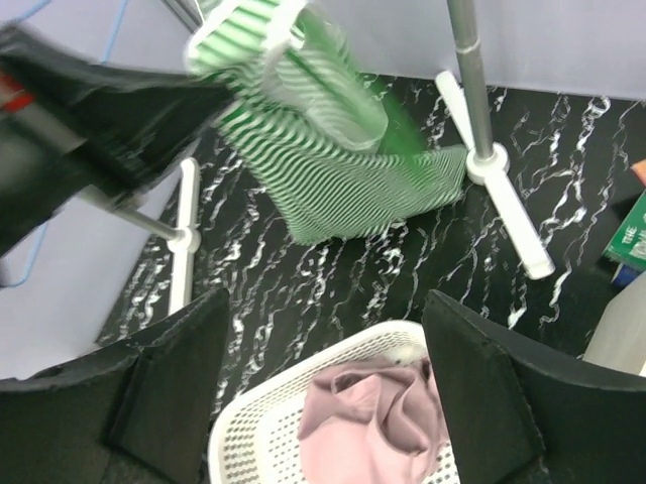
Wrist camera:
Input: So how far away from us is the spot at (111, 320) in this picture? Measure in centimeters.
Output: Around 81.8 cm
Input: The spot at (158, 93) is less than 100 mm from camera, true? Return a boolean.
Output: False
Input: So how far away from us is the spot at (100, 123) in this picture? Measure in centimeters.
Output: Around 22.4 cm
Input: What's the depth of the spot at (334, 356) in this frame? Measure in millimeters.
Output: Around 520 mm
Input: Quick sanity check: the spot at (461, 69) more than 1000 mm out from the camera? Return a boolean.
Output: False
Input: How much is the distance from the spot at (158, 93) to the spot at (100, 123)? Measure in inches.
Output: Around 1.5 in
